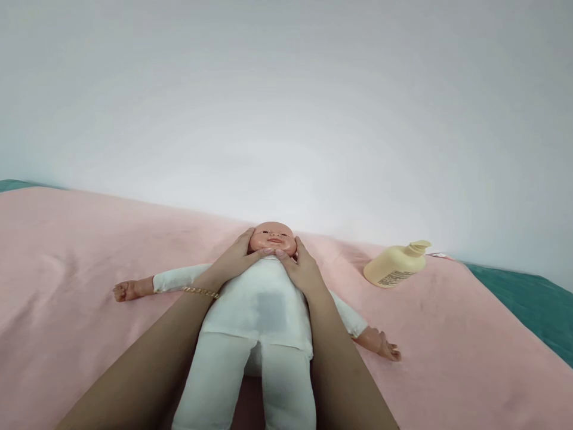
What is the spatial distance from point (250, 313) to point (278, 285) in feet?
0.23

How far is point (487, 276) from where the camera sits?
0.63 m

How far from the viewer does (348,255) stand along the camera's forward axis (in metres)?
0.53

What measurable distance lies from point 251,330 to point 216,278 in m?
0.10

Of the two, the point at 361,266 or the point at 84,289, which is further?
the point at 361,266

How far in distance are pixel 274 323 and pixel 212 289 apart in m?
0.11

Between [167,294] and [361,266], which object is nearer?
[167,294]

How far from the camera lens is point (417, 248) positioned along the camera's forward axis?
384 millimetres

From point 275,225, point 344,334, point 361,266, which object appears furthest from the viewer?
point 361,266

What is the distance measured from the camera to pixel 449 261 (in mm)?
655

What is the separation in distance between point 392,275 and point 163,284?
17.27 inches

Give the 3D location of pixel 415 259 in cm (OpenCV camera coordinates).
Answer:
(24.7, 11.3, 39.2)

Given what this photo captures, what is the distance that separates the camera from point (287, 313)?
0.28 metres

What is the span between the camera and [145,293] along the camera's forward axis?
0.29 meters

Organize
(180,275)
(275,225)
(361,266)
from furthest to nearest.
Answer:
1. (361,266)
2. (275,225)
3. (180,275)

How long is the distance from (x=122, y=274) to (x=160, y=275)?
95 mm

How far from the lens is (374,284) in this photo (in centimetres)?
45.7

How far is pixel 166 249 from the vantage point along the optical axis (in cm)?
39.9

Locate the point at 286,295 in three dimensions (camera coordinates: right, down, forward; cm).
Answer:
(-0.2, 17.0, 30.2)

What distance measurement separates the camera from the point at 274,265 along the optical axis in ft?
1.14

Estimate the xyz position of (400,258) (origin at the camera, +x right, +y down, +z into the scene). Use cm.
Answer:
(22.0, 11.3, 39.2)

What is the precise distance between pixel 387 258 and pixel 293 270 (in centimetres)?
20.7

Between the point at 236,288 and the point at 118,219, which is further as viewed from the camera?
the point at 118,219
